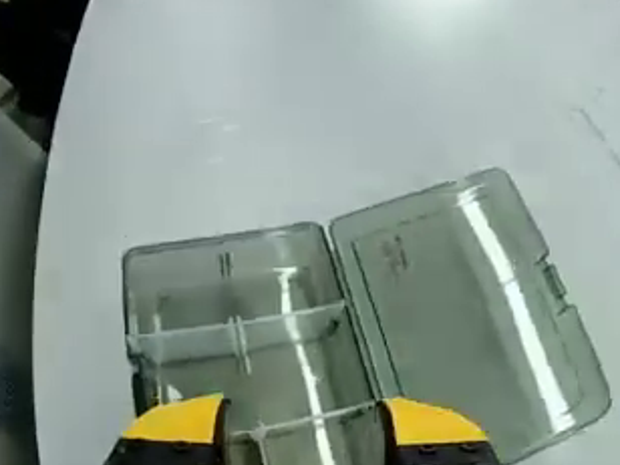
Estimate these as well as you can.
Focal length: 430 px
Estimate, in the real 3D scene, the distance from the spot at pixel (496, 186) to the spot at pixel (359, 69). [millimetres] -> About 220 mm, straight-line.
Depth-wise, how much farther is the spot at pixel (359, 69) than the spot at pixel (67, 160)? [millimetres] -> Roughly 100 mm farther from the camera.
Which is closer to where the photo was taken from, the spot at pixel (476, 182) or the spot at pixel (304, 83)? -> Going with the spot at pixel (476, 182).
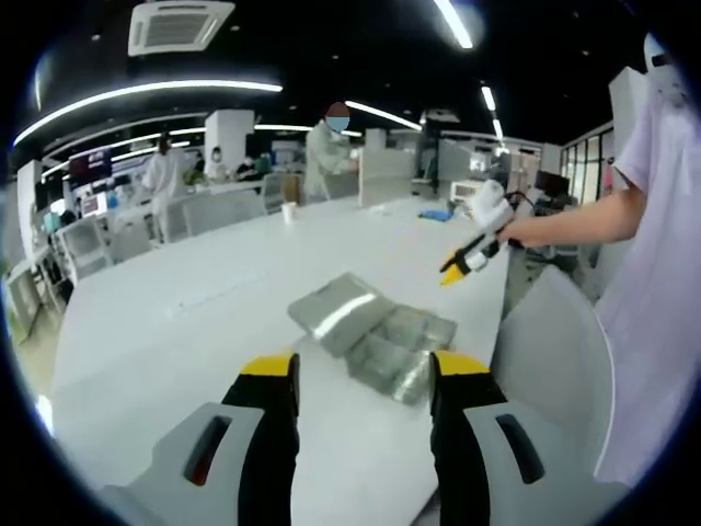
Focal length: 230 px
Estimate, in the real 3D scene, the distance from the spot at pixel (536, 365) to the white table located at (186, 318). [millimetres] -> About 661 mm, straight-line.
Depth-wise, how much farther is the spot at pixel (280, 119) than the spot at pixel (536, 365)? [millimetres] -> Roughly 4133 mm farther from the camera.
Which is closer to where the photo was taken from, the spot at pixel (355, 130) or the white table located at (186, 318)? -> Going with the white table located at (186, 318).
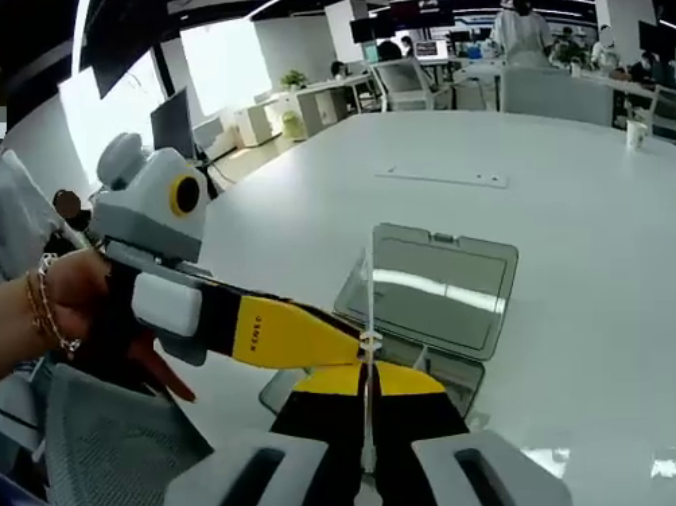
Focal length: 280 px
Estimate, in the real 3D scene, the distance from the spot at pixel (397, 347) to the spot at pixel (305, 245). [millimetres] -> About 267 mm, straight-line.
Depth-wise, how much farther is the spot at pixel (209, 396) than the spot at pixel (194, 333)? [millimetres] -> Roughly 179 mm farther from the camera.
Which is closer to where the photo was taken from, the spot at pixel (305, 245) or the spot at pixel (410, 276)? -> Going with the spot at pixel (410, 276).
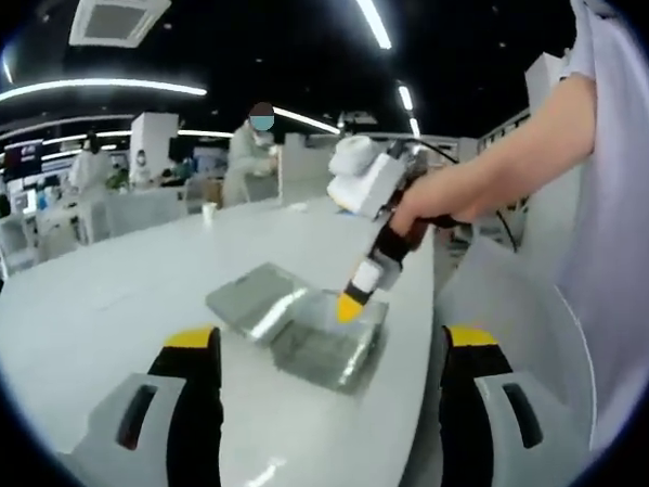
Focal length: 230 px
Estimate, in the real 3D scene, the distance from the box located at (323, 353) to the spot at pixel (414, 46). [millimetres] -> About 3535 mm, straight-line.
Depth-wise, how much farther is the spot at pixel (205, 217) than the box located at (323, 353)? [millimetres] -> Roughly 703 mm farther from the camera.
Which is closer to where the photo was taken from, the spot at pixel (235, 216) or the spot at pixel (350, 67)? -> Going with the spot at pixel (235, 216).
